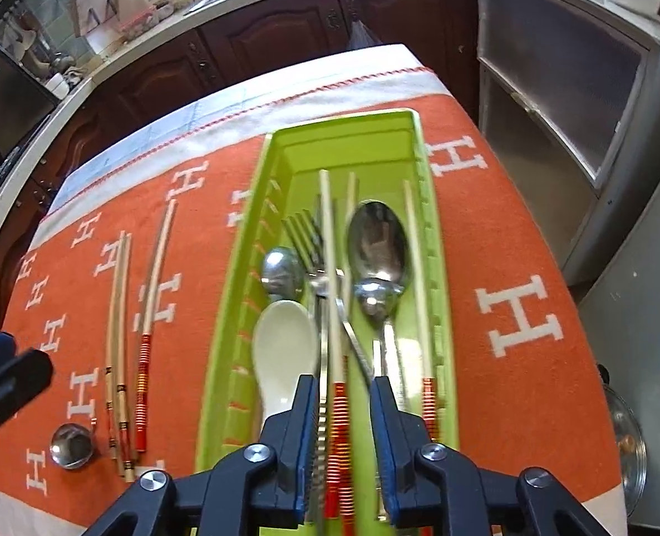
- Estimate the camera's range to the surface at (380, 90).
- Approximately 0.351 m.
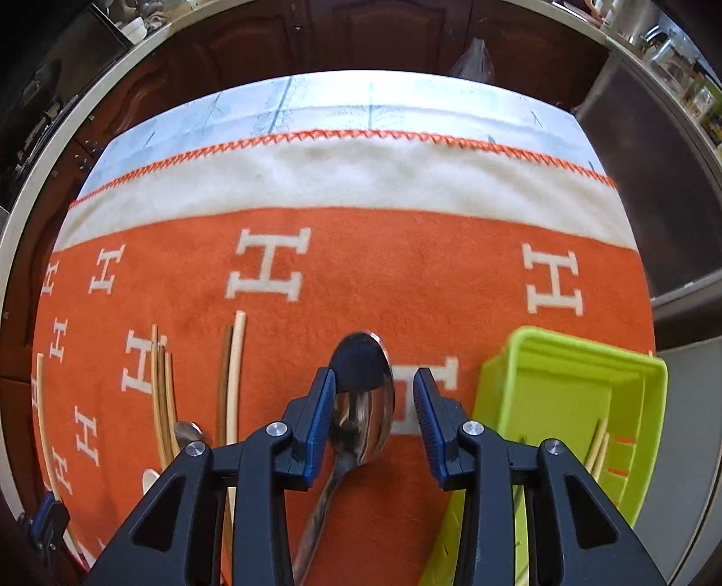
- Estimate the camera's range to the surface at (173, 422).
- Approximately 0.125 m.
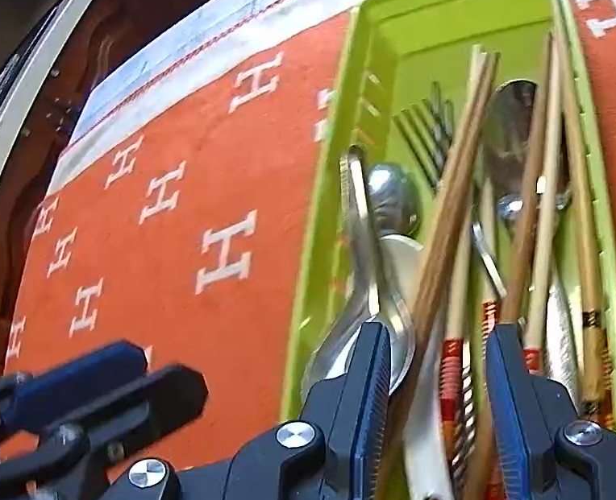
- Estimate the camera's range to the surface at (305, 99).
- Approximately 0.328 m.
